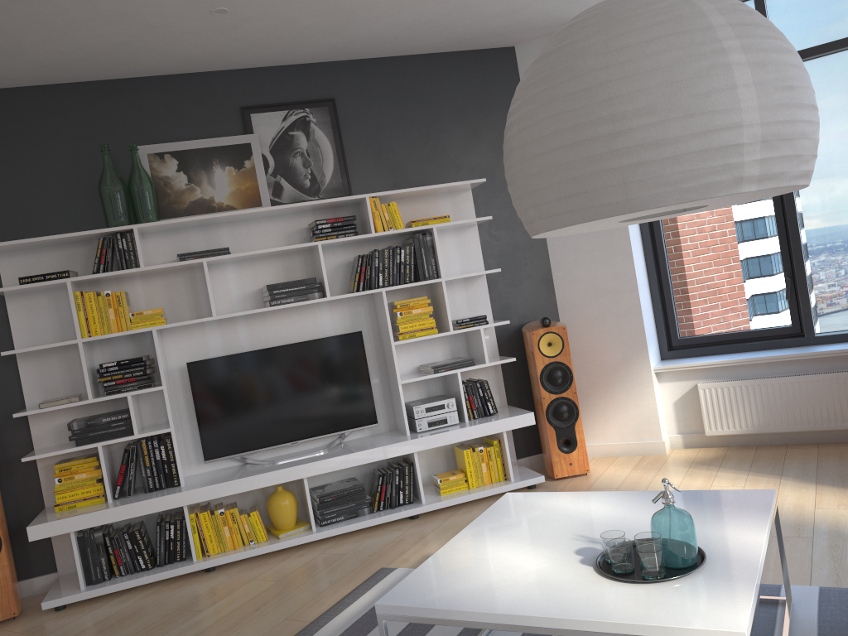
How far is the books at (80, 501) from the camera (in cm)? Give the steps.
Opposite edges: (54, 508), (105, 497)
True size ≈ 30.6 cm
Size in the image = √((105 − 54)² + (508 − 497)²) = 52 px
Focal length ≈ 730 px
Depth = focal length × true size / size in the image = 730 × 30.6 / 52 = 429.6 cm
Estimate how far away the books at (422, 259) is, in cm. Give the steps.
Opposite edges: (418, 232), (427, 280)
True size ≈ 32.1 cm
Size in the image = √((427 − 418)² + (280 − 232)²) = 49 px
Depth = focal length × true size / size in the image = 730 × 32.1 / 49 = 478.2 cm
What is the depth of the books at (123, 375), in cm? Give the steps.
Opposite edges: (98, 381), (154, 369)
True size ≈ 34.3 cm
Size in the image = √((154 − 98)² + (381 − 369)²) = 57 px
Depth = focal length × true size / size in the image = 730 × 34.3 / 57 = 439.3 cm
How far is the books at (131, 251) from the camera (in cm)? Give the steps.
Opposite edges: (126, 231), (134, 268)
True size ≈ 22.5 cm
Size in the image = √((134 − 126)² + (268 − 231)²) = 38 px
Depth = focal length × true size / size in the image = 730 × 22.5 / 38 = 432.2 cm
